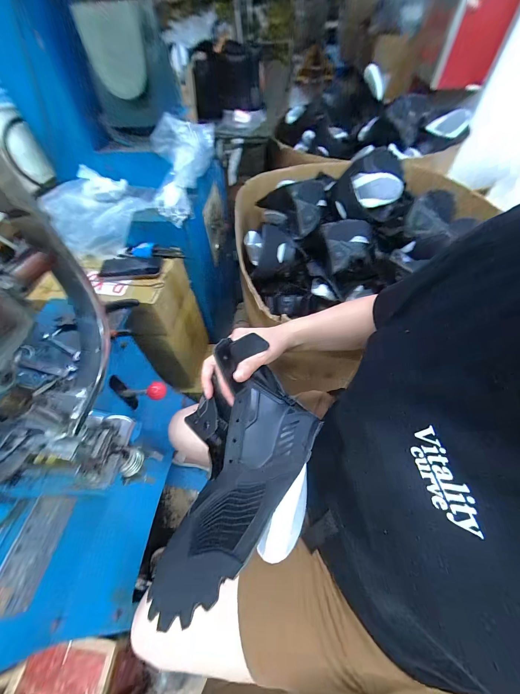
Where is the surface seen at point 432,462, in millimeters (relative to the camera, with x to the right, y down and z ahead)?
(126, 85, 193)

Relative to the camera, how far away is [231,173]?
1.062 metres

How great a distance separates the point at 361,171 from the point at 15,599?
119.4 centimetres

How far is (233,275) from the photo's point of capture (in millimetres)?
1093

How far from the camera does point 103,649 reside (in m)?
0.549

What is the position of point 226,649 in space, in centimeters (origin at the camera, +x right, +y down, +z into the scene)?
(-4.9, 44.1, 38.3)

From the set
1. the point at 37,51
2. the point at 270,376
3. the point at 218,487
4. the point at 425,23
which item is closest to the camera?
the point at 218,487

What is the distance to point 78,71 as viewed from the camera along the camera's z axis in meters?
0.572

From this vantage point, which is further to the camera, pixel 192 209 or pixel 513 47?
pixel 513 47

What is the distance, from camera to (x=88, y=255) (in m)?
0.704

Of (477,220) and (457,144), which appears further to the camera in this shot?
(457,144)

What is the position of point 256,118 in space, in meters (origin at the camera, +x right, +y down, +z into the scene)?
(-0.012, -0.868, 0.999)

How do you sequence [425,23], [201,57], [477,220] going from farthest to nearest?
[425,23] > [201,57] > [477,220]

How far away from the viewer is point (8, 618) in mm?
348

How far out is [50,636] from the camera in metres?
0.416

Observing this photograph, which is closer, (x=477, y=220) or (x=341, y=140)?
(x=477, y=220)

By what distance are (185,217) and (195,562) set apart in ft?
2.373

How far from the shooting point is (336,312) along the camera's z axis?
1.385 feet

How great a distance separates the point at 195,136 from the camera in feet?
1.915

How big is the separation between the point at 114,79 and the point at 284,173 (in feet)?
1.834

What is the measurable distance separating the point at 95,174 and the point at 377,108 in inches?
42.70

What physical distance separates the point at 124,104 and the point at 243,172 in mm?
574

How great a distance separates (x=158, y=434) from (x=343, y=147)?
1.366m
